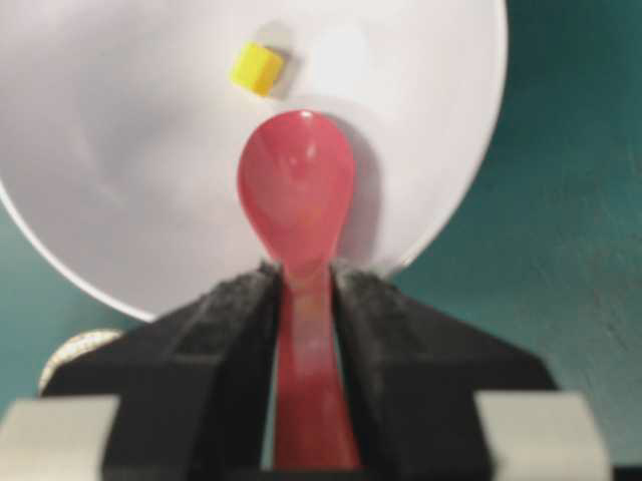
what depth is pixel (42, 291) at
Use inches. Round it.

11

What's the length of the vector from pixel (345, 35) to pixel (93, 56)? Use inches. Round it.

3

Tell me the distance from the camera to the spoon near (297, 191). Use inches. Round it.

8

